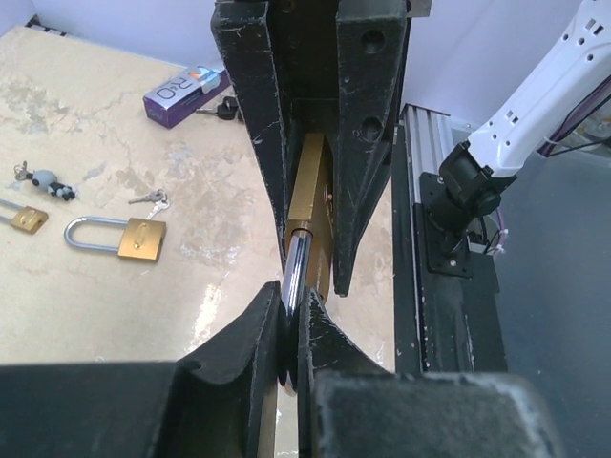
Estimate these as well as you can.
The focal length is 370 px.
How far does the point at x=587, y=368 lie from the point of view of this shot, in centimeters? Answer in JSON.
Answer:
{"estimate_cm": 50.3}
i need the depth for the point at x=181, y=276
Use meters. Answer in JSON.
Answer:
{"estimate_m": 0.461}
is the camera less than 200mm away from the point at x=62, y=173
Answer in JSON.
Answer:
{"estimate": false}
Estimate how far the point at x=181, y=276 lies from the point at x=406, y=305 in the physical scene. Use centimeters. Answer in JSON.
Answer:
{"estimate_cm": 29.8}
